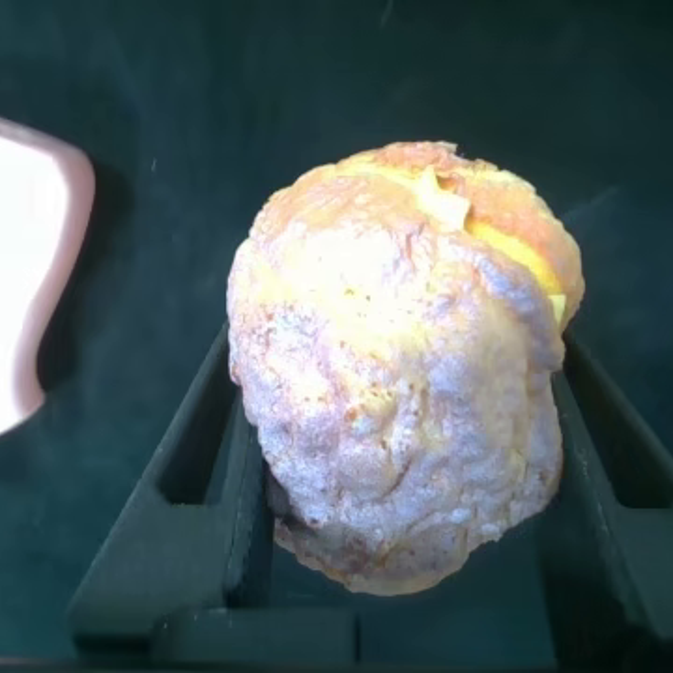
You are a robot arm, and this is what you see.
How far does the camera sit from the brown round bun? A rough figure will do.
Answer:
roughly 0.08 m
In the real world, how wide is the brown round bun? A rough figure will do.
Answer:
roughly 0.05 m
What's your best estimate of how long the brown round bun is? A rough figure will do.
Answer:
roughly 0.07 m
